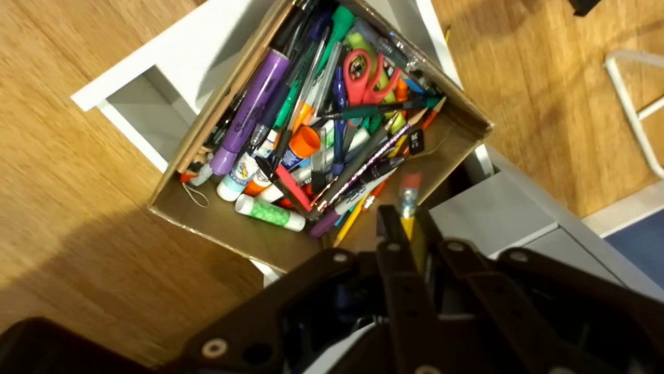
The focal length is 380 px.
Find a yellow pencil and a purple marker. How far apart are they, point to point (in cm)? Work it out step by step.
Yellow pencil: at (356, 212), depth: about 41.3 cm
Purple marker: at (273, 68), depth: about 29.8 cm
Difference across the image: about 13.9 cm
Depth difference = 41.3 - 29.8 = 11.5 cm
Total distance = sqrt(difference across the image^2 + depth difference^2) = sqrt(13.9^2 + 11.5^2) = 18.0 cm
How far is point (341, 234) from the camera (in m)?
0.420
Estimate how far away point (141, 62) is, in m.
0.330
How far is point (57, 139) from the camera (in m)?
0.813
